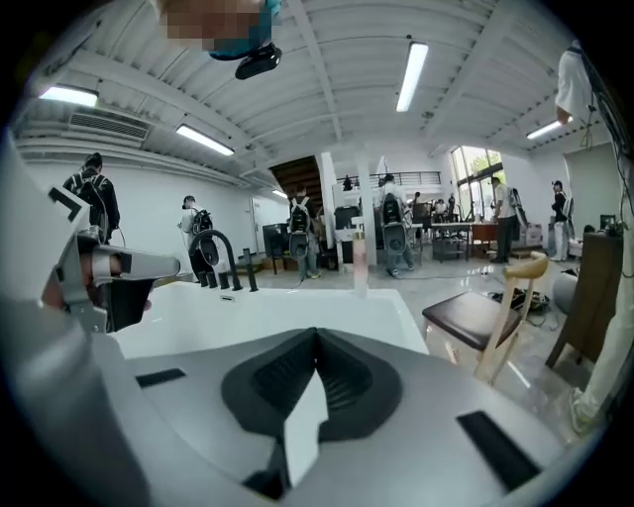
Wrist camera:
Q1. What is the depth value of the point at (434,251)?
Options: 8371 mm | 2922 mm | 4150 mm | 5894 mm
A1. 2922 mm

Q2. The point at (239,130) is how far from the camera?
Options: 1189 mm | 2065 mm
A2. 2065 mm

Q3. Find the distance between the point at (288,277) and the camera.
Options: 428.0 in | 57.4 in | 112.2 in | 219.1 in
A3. 112.2 in

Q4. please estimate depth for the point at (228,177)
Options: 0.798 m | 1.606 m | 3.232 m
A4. 3.232 m

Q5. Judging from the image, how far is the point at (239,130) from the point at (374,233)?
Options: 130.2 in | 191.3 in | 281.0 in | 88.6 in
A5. 130.2 in

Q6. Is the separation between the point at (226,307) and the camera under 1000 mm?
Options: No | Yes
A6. Yes

